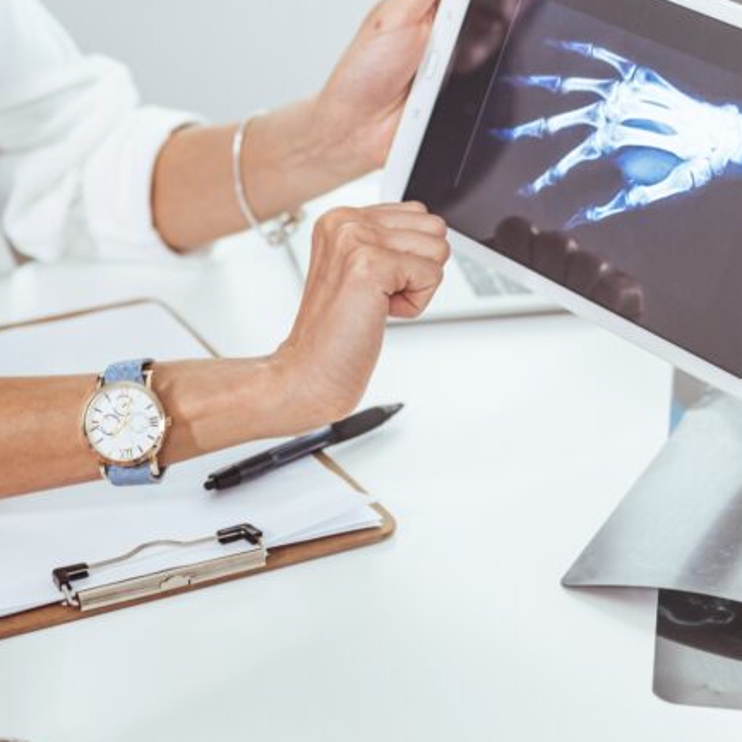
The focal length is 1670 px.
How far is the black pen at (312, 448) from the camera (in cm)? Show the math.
Edges: (204, 487), (404, 406)
Physical size across the view ~ 13.1 cm
Size in the image = sqrt((404 - 204)**2 + (487 - 406)**2) = 216 px
Distance from the camera = focal length * physical size / size in the image = 1670 * 13.1 / 216 = 101.3 cm
